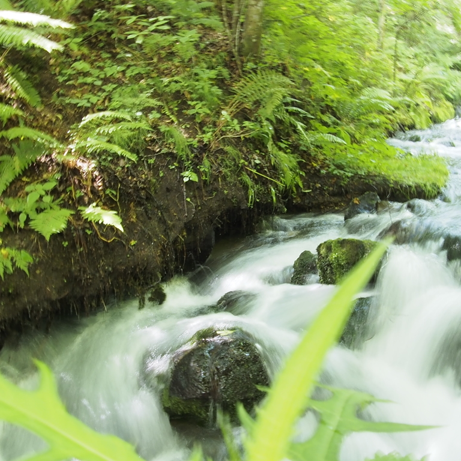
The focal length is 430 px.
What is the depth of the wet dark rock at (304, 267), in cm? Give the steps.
Opposite edges: (304, 251), (304, 284)
Physical size ≈ 34.6 cm
Size in pixels = 284 − 251 = 33 px
Depth = focal length × physical size ÷ size in pixels = 430 × 34.6 ÷ 33 = 450.8 cm
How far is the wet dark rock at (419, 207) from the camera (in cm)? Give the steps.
Opposite edges: (404, 204), (433, 209)
Physical size ≈ 39.9 cm
Size in pixels = √((433 − 404)² + (209 − 204)²) = 29 px
Depth = focal length × physical size ÷ size in pixels = 430 × 39.9 ÷ 29 = 591.6 cm
